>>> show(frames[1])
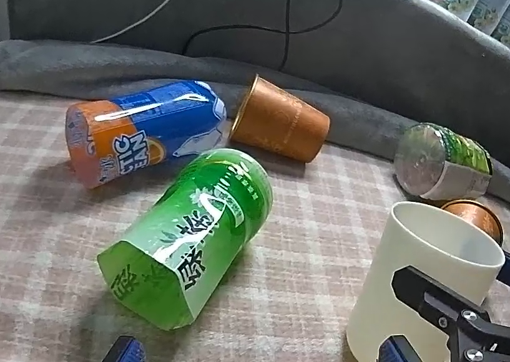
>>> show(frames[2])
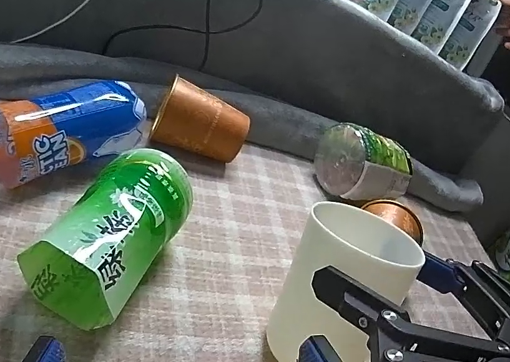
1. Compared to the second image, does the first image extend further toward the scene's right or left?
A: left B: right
A
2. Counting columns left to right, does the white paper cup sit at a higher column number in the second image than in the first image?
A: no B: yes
A
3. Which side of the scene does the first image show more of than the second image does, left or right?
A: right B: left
B
